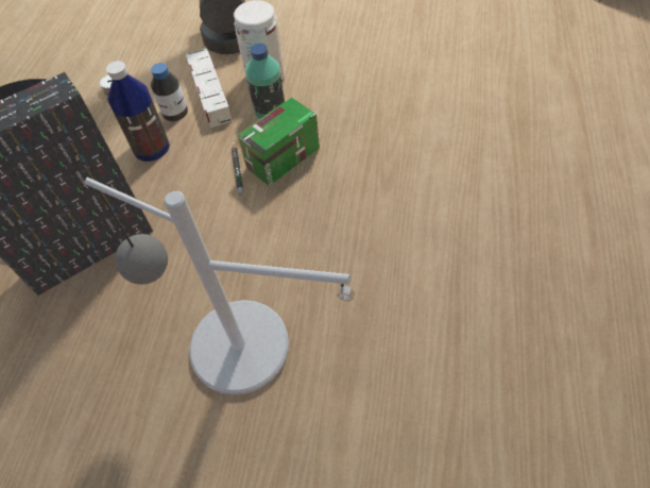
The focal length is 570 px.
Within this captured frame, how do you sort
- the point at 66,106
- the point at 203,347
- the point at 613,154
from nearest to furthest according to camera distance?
the point at 66,106, the point at 203,347, the point at 613,154

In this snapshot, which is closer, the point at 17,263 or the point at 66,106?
the point at 66,106

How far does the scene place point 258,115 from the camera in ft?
3.555

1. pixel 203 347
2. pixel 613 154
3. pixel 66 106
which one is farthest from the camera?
pixel 613 154

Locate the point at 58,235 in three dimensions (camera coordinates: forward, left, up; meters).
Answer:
(0.839, 0.394, 0.013)

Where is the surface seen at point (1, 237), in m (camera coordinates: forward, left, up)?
(0.781, 0.446, 0.009)

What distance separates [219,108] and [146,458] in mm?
618

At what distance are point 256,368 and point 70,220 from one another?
350mm

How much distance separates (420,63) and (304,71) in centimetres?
23.5

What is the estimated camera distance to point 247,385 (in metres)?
0.779

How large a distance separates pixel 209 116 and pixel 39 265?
0.402 meters

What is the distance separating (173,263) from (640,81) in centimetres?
92.7

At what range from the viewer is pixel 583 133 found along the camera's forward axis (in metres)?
1.020

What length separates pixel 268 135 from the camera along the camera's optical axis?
946 mm

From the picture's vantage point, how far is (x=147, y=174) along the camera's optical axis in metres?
1.026

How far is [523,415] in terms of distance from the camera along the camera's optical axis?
749 millimetres

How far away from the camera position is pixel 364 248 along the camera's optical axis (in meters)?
0.910

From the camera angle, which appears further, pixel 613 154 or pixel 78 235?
pixel 613 154

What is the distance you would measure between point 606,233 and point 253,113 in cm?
66.1

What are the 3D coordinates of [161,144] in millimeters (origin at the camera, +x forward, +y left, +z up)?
(1032, 297, 182)

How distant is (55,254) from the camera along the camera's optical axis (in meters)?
0.860

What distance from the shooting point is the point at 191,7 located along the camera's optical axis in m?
1.308

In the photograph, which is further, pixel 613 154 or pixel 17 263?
pixel 613 154
